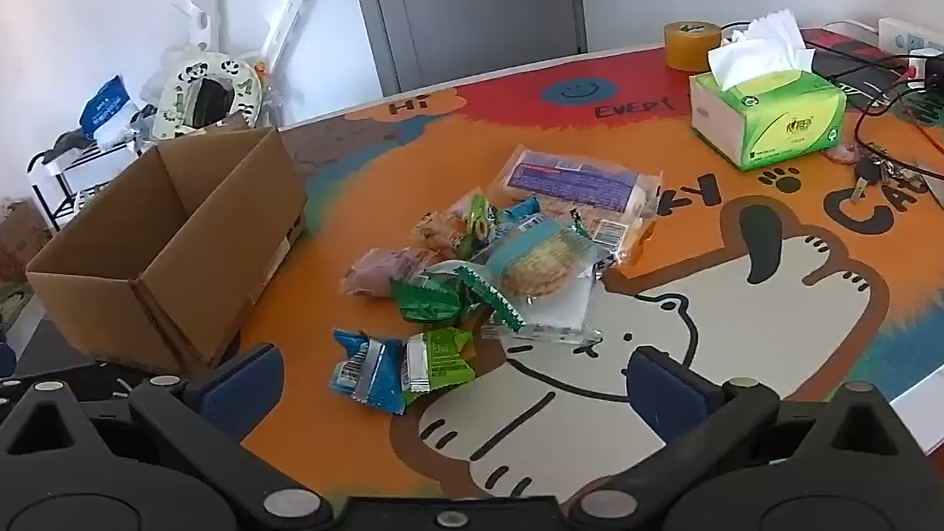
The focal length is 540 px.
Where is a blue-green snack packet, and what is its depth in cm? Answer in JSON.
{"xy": [366, 376], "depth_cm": 30.1}
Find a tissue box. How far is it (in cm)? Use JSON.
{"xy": [779, 116], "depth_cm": 40.3}
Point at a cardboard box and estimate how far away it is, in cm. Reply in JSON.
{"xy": [166, 262], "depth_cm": 31.0}
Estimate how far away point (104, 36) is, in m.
1.805
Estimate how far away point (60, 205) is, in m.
2.060
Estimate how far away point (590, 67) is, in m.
0.703
